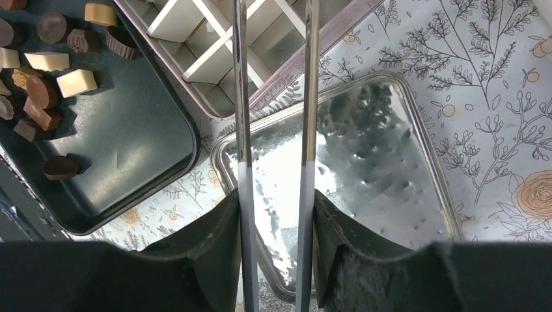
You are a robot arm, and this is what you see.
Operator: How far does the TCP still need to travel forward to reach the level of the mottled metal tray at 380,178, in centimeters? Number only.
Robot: 6.1
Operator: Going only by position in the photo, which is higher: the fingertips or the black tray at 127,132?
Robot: The black tray at 127,132
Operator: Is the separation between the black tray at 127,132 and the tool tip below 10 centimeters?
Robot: No
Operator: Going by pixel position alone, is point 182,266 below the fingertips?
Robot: Yes
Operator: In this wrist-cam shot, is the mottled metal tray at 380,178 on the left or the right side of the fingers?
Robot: right
